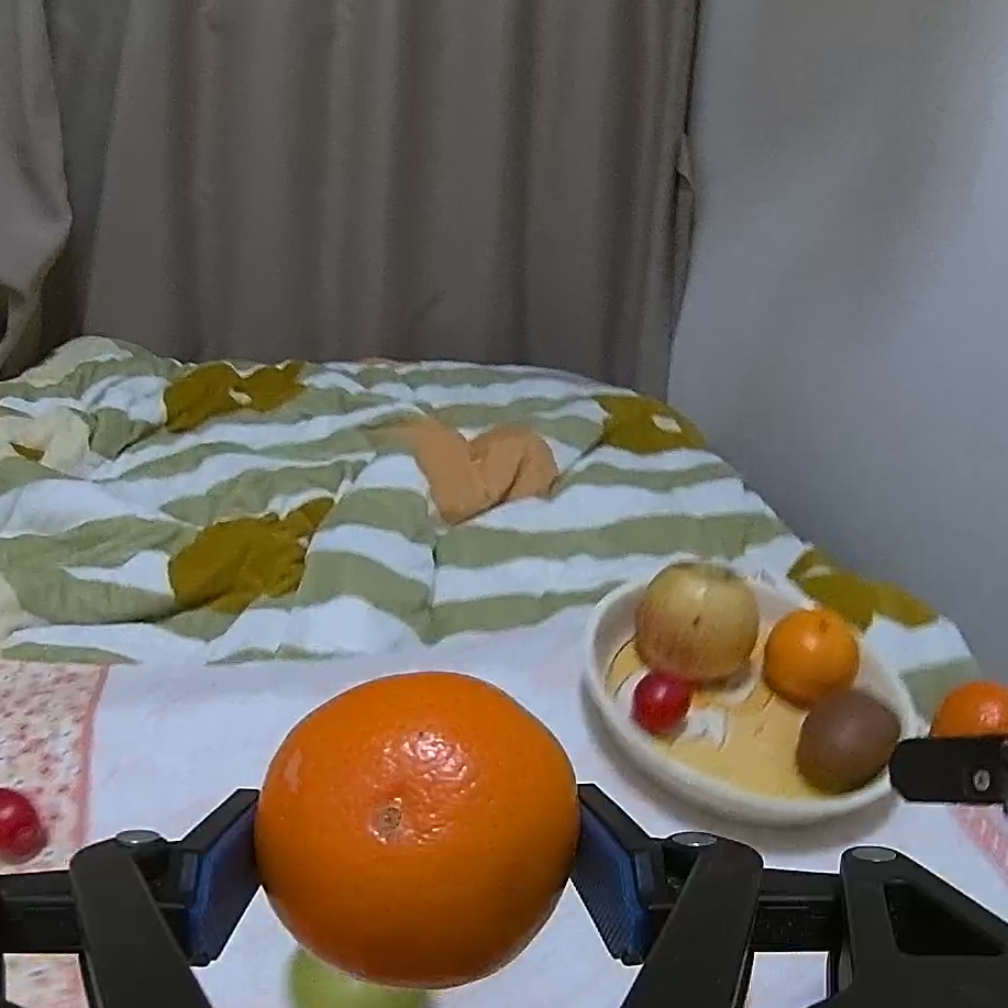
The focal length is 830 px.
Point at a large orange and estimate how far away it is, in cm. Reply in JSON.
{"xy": [414, 829], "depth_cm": 12.0}
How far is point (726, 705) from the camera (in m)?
0.446
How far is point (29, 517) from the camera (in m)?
0.873
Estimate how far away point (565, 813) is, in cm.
13.0
